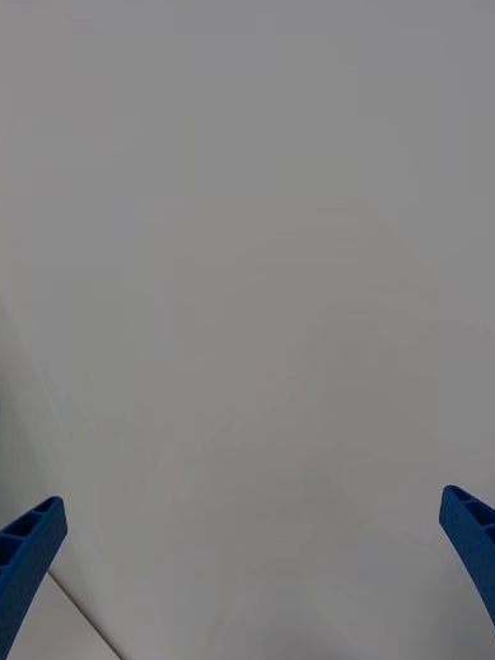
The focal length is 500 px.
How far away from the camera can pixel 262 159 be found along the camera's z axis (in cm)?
25.5

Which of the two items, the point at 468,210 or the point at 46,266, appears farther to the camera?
the point at 46,266

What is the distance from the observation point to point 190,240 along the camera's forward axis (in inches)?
12.02

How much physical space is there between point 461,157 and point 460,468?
4.84 inches

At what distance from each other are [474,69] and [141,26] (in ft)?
0.678

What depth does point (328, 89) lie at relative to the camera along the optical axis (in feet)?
0.728

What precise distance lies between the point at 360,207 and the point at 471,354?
3.06 inches

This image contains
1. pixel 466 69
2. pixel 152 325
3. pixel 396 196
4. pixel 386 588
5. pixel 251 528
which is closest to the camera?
pixel 466 69

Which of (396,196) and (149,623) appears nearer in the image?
(396,196)

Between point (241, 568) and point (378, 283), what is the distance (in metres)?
0.218

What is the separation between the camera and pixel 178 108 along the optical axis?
11.53 inches

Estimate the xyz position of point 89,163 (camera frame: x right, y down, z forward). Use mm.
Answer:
(-114, -120, 371)

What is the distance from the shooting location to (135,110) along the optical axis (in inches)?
12.65

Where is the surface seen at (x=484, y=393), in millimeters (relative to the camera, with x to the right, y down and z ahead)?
(93, 25, 193)

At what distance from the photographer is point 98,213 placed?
375mm

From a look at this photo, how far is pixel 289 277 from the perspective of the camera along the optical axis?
0.835ft

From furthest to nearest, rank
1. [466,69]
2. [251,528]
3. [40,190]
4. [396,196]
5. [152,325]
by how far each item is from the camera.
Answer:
1. [40,190]
2. [152,325]
3. [251,528]
4. [396,196]
5. [466,69]

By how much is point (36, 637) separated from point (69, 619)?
0.122 ft

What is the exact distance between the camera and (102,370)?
0.413 meters

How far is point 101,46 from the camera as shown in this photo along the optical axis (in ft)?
1.102

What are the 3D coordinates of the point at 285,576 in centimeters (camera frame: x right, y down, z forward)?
(2.3, 15.0, 29.5)

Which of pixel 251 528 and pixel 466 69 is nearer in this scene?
pixel 466 69

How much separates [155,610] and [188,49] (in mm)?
427
